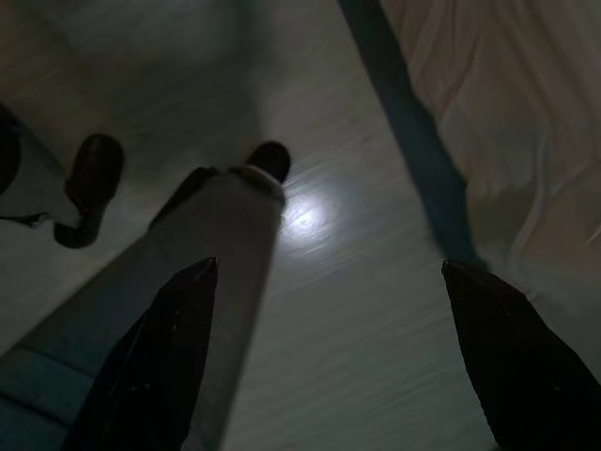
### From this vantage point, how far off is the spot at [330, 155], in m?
0.592

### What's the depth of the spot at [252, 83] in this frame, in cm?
56.7

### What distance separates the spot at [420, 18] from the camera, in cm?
34.1

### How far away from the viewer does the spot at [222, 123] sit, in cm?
57.4

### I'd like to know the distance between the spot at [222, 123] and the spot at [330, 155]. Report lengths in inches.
6.7

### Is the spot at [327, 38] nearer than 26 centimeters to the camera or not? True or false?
false

